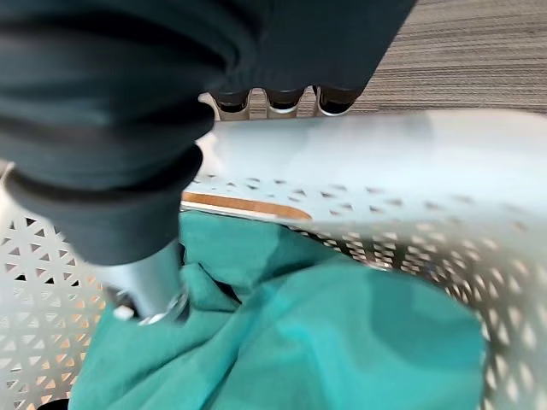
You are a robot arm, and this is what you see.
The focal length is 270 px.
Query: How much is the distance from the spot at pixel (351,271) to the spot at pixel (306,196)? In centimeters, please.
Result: 6.2 cm
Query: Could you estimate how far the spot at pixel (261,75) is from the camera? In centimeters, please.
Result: 7.9 cm
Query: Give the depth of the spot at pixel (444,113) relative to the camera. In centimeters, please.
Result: 6.2 cm
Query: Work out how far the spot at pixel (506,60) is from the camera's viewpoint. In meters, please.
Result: 0.576 m
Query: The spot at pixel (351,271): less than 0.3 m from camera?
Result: yes
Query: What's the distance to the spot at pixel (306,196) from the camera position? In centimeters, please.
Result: 8.4 cm
